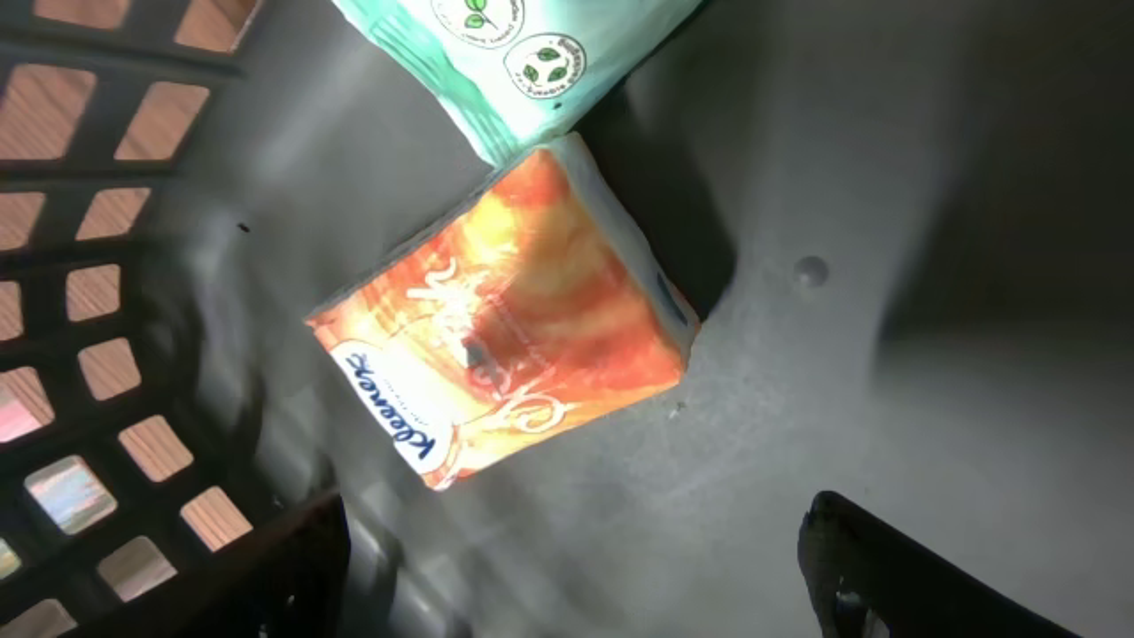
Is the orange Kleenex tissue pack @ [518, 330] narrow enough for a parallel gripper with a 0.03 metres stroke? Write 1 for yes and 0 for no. 0
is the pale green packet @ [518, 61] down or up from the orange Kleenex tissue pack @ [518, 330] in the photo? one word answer Up
